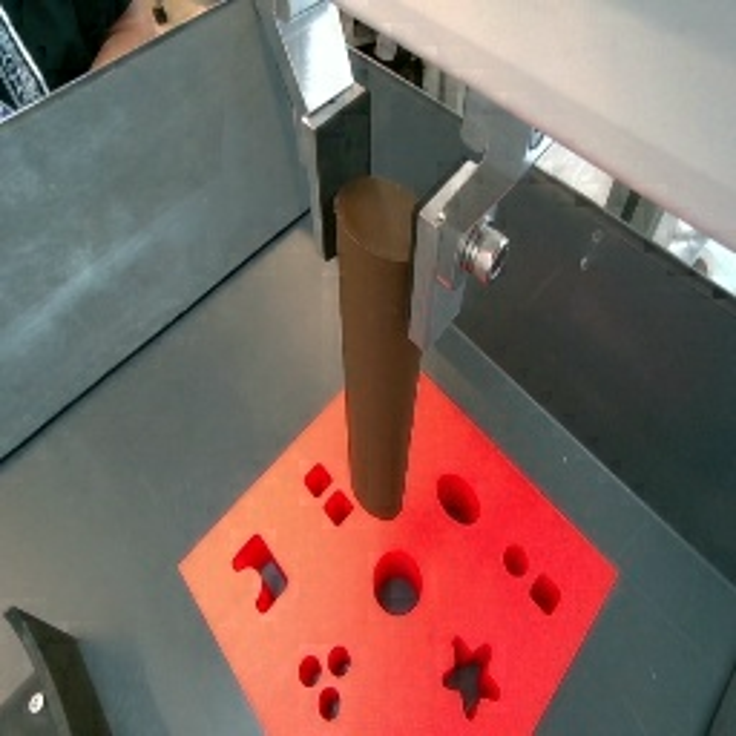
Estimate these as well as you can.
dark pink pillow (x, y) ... Not in frame.
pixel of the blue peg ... No blue peg visible.
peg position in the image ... x=375, y=360
